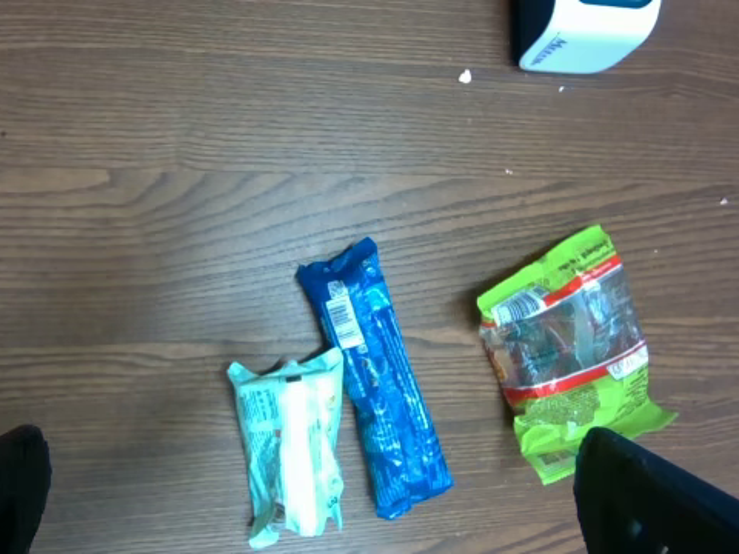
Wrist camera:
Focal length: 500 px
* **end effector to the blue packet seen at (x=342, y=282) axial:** 0.25 meters
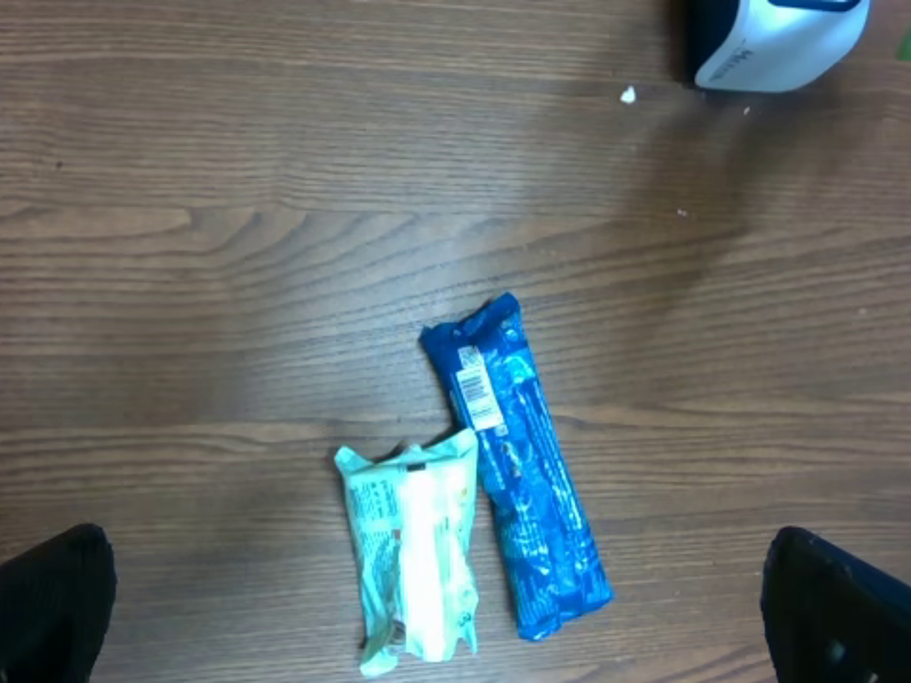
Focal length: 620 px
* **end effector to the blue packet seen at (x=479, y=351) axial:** 0.24 meters
